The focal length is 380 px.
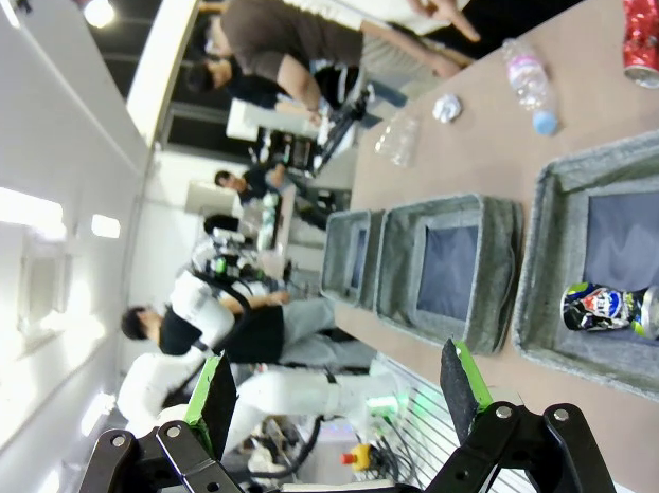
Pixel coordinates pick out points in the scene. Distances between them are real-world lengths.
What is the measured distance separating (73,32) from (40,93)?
2.104 feet

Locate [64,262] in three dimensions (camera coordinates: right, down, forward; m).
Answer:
(-2.287, 0.129, 2.806)

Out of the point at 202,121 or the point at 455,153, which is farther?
the point at 202,121

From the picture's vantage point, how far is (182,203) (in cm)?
579.2

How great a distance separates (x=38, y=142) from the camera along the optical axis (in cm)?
210.9

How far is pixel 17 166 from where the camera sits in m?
1.861

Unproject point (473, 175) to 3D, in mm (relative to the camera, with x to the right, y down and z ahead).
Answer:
(246, -123, 630)

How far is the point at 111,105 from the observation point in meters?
3.607

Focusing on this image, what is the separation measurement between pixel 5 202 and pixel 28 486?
198.4 cm

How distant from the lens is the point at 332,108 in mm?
2022

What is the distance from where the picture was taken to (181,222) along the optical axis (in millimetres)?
5761

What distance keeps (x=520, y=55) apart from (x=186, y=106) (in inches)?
252.72

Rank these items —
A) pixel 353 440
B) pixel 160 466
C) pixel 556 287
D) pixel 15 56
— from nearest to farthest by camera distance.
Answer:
pixel 160 466 → pixel 556 287 → pixel 15 56 → pixel 353 440

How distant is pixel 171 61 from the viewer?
535.0 centimetres

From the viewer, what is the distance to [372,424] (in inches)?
37.60

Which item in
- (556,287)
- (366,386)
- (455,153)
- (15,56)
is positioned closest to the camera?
(556,287)

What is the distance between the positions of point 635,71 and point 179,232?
6064 mm

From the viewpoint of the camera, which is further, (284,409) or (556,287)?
(284,409)

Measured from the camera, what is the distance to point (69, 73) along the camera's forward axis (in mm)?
2339

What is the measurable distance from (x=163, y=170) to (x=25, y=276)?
3.966 meters

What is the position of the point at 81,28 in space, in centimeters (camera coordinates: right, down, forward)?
(-196.3, -176.1, 228.1)

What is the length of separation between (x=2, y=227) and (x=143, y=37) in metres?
4.442

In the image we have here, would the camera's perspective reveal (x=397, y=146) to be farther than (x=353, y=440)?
No
